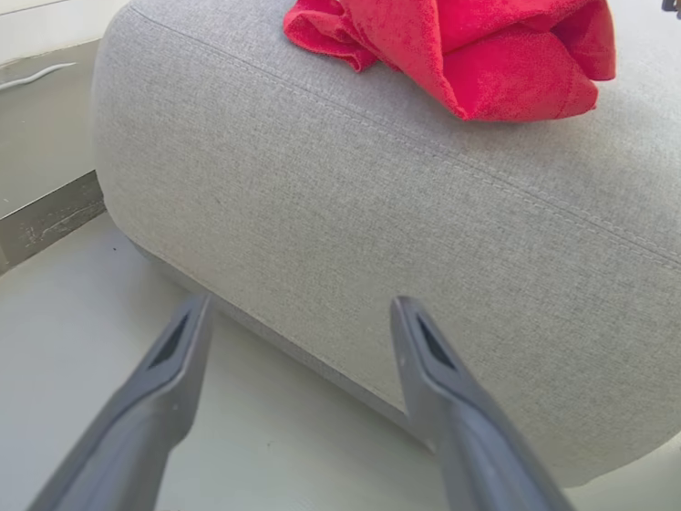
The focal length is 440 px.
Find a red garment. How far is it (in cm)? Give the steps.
Location: (500, 36)
Edge pixels: (301, 46), (613, 46)
Size in pixels = 613 - 301 = 312 px
Real size ≈ 18.6 cm
Depth = focal length × real size / size in pixels = 440 × 18.6 / 312 = 26.2 cm
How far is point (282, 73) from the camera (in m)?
0.307
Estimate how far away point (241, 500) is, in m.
0.414
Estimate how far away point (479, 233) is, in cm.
27.6
